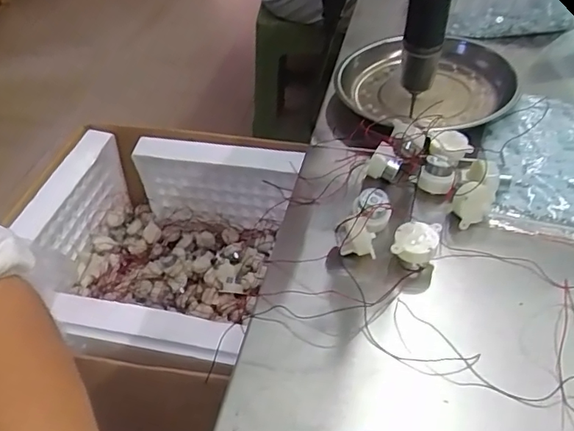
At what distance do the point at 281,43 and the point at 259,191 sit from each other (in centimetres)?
51.4

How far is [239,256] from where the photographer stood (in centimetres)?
86.0

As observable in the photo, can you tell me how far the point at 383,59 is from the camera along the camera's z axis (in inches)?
23.54

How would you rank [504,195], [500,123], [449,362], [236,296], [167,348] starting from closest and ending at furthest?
1. [449,362]
2. [504,195]
3. [500,123]
4. [167,348]
5. [236,296]

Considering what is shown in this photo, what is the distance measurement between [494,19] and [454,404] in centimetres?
50.3

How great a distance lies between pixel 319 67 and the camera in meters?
1.25

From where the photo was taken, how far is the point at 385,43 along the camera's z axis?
606 millimetres

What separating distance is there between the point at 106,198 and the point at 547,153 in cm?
68.2

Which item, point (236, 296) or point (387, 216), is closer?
point (387, 216)

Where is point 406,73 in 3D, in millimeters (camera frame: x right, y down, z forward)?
(108, -128, 478)

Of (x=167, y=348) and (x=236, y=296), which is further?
(x=236, y=296)

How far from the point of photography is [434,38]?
0.43 m

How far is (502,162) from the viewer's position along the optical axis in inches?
17.61

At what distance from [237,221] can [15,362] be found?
0.64 meters

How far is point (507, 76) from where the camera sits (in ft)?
1.73

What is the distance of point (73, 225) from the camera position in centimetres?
82.2

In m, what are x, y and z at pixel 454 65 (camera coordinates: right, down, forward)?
(0.186, -0.167, 0.584)

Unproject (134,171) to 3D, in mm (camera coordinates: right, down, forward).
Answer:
(-257, -75, 884)

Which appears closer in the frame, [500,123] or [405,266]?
[405,266]

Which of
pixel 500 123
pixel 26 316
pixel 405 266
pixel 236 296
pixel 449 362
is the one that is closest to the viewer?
pixel 26 316

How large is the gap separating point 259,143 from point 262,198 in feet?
0.36

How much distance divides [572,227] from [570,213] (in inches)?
0.53

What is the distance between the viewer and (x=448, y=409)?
1.075 feet
